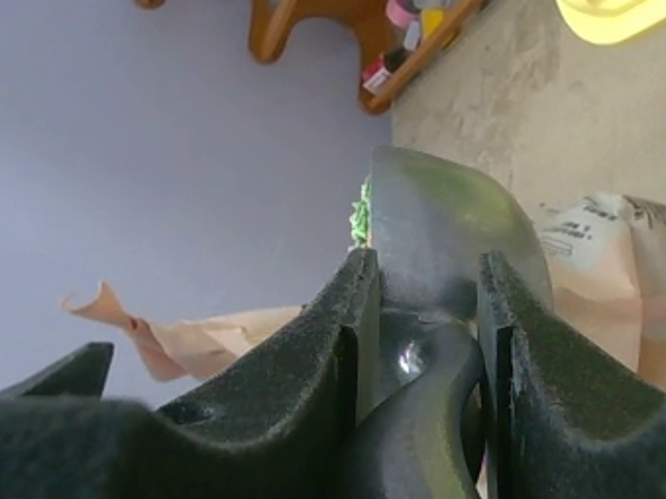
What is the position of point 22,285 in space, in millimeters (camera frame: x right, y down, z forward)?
(-311, 35, 830)

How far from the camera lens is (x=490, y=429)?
113mm

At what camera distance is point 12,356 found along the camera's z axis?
2.680 feet

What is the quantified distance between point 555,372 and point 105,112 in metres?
0.86

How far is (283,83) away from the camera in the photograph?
36.92 inches

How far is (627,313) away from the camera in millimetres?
286

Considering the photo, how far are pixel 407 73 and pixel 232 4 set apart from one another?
0.853 feet

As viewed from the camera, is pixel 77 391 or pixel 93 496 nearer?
pixel 93 496

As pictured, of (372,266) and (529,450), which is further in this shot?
(372,266)

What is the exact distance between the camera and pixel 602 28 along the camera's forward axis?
0.35 m

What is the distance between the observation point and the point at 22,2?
88.0 centimetres

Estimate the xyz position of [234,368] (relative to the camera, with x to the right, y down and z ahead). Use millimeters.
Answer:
(-11, 14, 94)

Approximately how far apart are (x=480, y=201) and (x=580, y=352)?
0.248ft

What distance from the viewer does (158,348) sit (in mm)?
312

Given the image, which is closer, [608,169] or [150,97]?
[608,169]

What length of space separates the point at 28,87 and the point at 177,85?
0.15m

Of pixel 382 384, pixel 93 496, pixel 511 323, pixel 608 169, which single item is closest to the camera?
pixel 93 496

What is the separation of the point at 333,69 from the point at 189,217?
0.26 metres

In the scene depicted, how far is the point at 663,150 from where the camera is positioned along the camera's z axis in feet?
1.40

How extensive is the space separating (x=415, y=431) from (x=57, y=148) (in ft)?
2.75

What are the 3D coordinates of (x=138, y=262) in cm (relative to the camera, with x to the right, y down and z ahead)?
(-20.5, 1.2, 86.1)

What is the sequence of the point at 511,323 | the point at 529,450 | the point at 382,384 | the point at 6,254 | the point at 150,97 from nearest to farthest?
the point at 529,450
the point at 511,323
the point at 382,384
the point at 6,254
the point at 150,97

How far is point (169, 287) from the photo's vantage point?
2.839 ft
